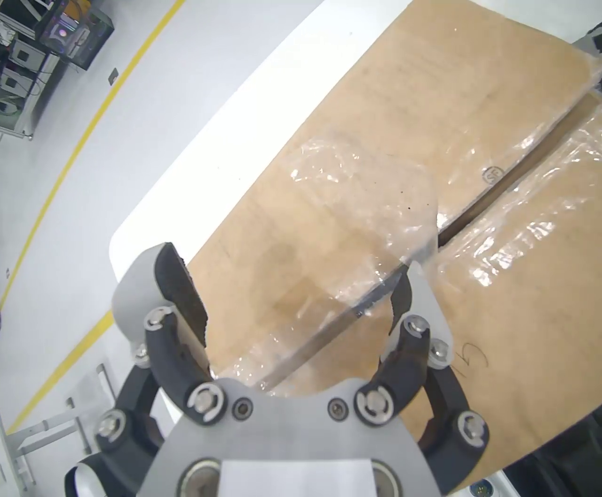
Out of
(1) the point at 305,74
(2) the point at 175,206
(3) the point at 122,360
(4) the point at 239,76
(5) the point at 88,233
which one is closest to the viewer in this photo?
(1) the point at 305,74

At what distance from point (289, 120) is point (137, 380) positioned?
376 millimetres

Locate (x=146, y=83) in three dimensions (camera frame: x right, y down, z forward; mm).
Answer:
(-1005, -1156, 1462)

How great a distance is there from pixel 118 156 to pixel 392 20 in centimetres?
189.0

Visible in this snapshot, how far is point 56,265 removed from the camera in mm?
1838

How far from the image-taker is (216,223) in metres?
0.404

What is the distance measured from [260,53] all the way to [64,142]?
205.9 centimetres

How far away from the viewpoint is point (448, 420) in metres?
0.069

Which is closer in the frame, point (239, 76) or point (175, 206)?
point (175, 206)

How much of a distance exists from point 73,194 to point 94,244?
1.887 ft

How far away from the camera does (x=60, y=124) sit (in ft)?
6.367

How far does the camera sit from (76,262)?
1702 millimetres

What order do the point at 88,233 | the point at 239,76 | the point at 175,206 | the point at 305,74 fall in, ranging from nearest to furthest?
the point at 305,74, the point at 175,206, the point at 239,76, the point at 88,233

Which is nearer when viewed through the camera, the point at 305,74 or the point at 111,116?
the point at 305,74

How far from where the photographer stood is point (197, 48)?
1.297 meters

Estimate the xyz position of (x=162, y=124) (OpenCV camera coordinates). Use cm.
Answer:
(-82.2, -80.0, 137.2)

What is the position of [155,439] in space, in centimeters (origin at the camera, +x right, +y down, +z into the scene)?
(-4.3, 6.0, 6.7)

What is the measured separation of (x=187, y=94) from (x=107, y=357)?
71.96 inches

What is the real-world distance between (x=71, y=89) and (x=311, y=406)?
3.199 metres

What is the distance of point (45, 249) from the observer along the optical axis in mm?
1939

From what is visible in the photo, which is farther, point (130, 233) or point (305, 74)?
point (130, 233)

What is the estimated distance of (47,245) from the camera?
193.0cm

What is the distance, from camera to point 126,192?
1.477 metres
